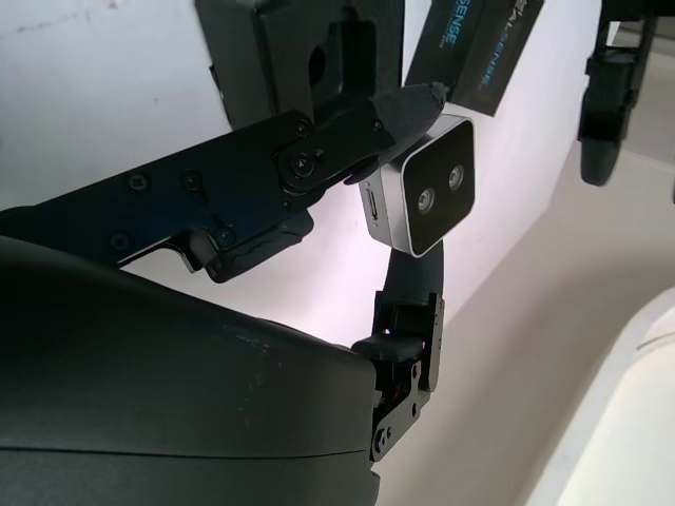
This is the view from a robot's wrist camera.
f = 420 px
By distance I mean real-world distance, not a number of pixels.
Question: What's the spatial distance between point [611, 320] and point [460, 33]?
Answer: Somewhere around 71.6 cm.

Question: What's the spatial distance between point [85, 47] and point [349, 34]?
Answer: Somewhere around 10.1 cm.

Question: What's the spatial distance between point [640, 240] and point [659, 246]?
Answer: Somewhere around 3.4 cm.

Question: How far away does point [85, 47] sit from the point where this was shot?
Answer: Somewhere near 13.5 cm.

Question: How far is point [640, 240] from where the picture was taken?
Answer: Around 84.5 cm.

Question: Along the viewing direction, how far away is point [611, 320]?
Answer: Looks like 78.0 cm.

